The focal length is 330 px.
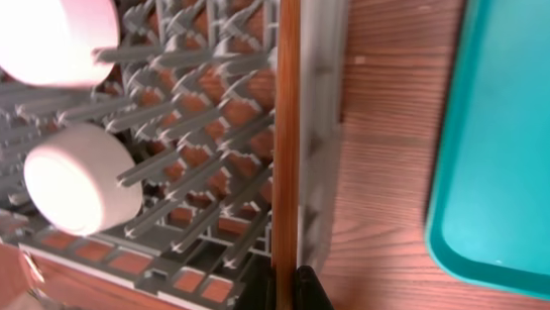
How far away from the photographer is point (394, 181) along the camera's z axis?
0.29 metres

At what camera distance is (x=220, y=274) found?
334 millimetres

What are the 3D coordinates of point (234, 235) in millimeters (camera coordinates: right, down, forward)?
(-45, 91, 367)

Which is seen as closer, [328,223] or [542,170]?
[542,170]

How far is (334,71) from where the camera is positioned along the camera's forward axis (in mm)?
254

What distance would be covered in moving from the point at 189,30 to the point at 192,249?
229 millimetres

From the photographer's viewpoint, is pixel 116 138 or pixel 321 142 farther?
pixel 116 138

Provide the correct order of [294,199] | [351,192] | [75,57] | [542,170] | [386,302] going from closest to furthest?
[294,199]
[542,170]
[75,57]
[351,192]
[386,302]

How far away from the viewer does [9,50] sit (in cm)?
27.5

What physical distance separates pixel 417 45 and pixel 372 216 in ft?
0.52

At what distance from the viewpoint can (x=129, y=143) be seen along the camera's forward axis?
35.4 cm

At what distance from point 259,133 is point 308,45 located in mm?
126

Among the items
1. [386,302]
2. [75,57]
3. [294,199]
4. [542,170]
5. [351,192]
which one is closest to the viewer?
[294,199]

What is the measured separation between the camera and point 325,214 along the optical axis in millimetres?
310

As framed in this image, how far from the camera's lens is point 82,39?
265 mm

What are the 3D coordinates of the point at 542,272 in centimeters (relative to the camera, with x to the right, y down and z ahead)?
(23.3, 10.2, 27.3)

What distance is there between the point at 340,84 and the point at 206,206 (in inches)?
7.71

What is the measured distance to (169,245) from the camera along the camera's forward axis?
14.57 inches

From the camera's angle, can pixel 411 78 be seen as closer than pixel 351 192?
Yes

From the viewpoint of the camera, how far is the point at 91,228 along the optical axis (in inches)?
12.70

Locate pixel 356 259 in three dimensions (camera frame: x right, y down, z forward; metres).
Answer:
(0.086, 0.109, 0.339)

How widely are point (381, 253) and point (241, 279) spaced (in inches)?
5.68

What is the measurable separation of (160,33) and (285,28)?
9.73 inches
